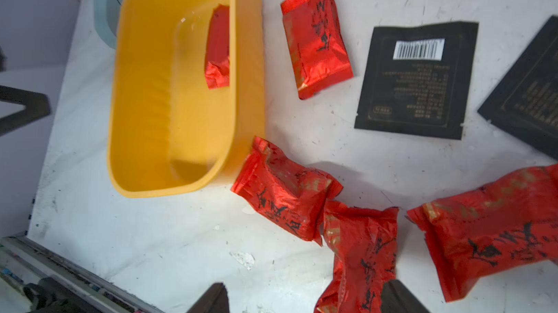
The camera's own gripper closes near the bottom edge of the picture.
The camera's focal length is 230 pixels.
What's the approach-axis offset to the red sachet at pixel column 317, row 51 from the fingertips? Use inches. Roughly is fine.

7 in

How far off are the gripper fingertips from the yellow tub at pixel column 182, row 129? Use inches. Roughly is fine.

10 in

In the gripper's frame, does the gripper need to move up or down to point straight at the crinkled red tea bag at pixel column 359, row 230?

down

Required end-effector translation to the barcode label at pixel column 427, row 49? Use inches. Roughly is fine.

right: 4 in, up: 3 in, forward: 6 in

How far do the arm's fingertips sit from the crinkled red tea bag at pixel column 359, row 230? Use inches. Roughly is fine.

3 in

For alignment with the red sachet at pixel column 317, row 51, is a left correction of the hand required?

nope

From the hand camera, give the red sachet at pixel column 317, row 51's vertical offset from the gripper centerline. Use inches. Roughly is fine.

up: 3 in

